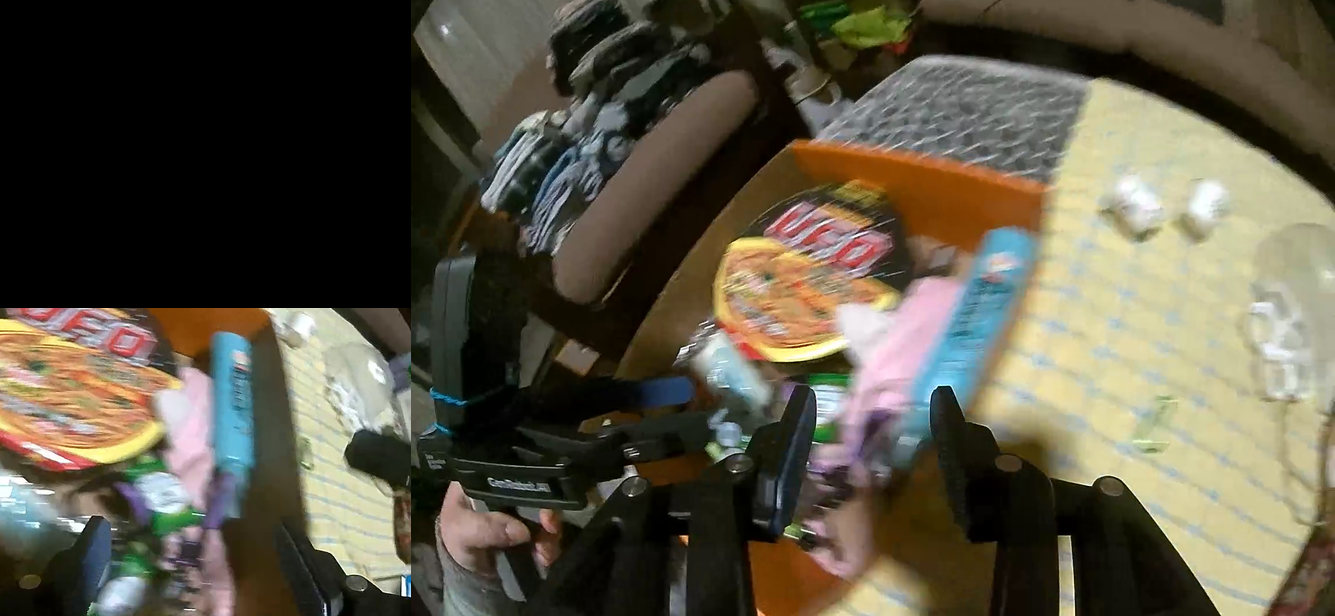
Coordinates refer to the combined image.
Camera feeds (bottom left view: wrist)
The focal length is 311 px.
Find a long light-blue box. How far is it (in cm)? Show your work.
Position in the image: (233, 408)
Edge pixels: (211, 430), (254, 432)
Size in the image = √((254 - 211)² + (432 - 430)²) = 43 px
True size ≈ 3.6 cm
Distance = focal length · true size / size in the image = 311 · 3.6 / 43 = 26.0 cm
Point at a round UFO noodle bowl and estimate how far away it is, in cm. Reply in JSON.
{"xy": [59, 367], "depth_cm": 18.1}
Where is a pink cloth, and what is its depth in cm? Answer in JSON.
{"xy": [190, 418], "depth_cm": 22.8}
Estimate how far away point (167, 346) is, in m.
0.241
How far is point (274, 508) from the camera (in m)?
0.219
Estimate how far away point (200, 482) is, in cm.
22.3
